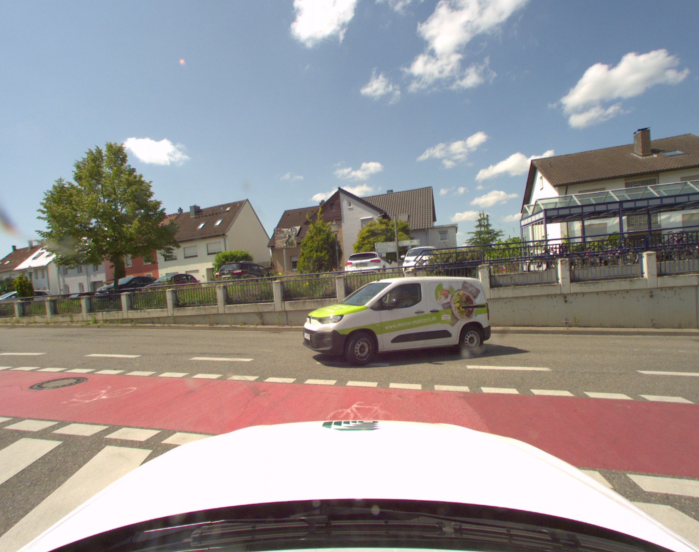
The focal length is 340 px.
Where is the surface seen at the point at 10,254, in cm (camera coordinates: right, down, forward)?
(-6666, -419, 6675)

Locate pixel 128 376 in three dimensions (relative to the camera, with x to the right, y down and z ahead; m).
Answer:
(-4.03, 1.81, 6.12)

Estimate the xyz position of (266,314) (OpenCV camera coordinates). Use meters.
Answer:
(-3.33, 1.55, 13.67)

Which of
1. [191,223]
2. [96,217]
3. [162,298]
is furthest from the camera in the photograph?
[191,223]

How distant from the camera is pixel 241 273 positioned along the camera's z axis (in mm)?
17390

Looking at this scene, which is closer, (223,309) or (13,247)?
(223,309)

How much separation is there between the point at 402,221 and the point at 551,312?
58.7 ft

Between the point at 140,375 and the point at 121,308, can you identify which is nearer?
the point at 140,375

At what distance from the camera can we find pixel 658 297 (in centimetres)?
1124

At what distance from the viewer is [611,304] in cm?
1143

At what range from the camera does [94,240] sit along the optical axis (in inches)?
741

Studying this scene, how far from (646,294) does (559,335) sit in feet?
10.9

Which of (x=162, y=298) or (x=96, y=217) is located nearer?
(x=162, y=298)

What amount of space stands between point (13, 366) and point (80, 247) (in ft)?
42.0

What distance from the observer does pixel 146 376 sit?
6.12 m

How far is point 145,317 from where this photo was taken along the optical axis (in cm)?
1503

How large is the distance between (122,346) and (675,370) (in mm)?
12997

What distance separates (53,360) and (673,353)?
14355mm

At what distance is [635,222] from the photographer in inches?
1079

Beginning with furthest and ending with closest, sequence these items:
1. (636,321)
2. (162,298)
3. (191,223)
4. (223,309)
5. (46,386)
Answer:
(191,223)
(162,298)
(223,309)
(636,321)
(46,386)

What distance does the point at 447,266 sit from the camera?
41.8 feet

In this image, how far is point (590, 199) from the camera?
14.1m

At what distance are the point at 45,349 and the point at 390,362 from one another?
990 centimetres
